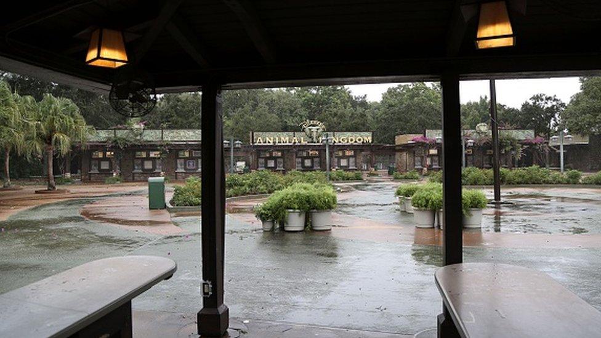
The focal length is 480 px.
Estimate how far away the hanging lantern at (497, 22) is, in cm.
307.0
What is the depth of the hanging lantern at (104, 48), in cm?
346.1
